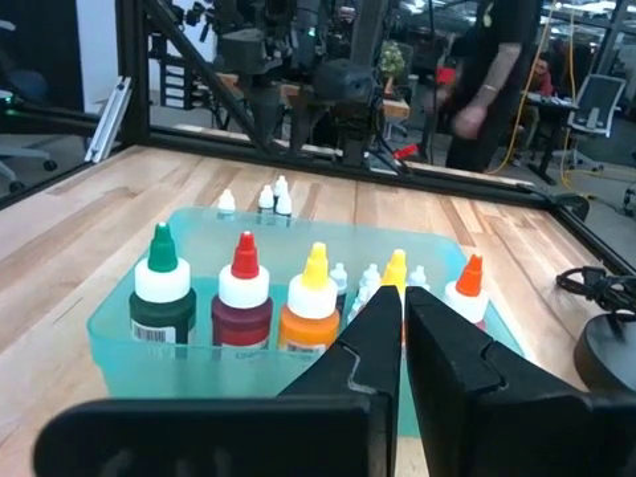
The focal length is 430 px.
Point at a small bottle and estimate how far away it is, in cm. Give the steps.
Pixel: (163, 298)
Edge pixels: (162, 223), (162, 341)
Span in the image = 341 - 223 = 118 px
Real span ≈ 6.1 cm
Depth = focal length · real span / span in the image = 430 · 6.1 / 118 = 22.2 cm
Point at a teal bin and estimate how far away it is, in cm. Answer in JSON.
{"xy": [151, 370], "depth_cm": 21.9}
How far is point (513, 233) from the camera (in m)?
0.631
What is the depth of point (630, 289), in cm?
43.2
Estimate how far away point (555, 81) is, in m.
3.550
